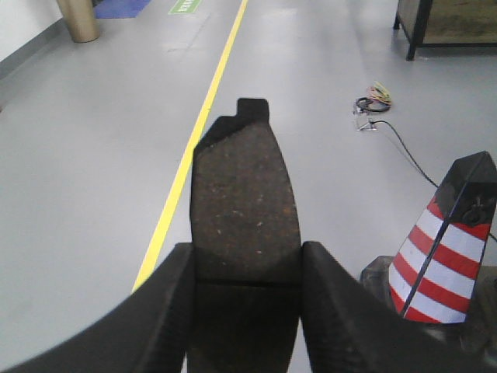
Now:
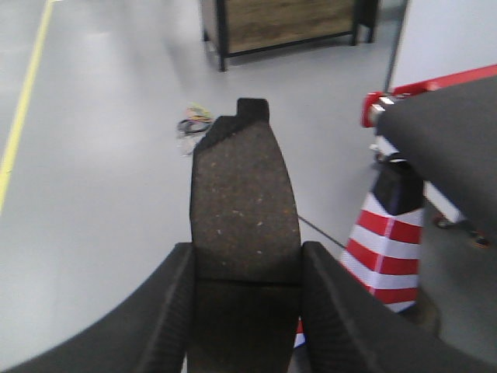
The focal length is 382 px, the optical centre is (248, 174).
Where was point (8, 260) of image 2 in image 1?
hidden
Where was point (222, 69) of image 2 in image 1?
[410, 58]
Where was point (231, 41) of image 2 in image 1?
[428, 31]
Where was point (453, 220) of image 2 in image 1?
out of view
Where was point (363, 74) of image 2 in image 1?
out of view
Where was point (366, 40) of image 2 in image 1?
out of view
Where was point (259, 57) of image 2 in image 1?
[452, 53]
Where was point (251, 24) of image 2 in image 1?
[456, 16]
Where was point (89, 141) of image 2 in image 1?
[274, 101]
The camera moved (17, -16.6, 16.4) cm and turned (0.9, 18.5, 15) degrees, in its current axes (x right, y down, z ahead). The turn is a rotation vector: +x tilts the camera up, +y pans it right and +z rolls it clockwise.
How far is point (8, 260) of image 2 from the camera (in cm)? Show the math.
Same point in image 1: hidden, so can't triangulate
Depth ≈ 155.6 cm
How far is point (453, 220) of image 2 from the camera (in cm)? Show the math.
Same point in image 1: out of view, so can't triangulate
Depth ≈ 145.5 cm
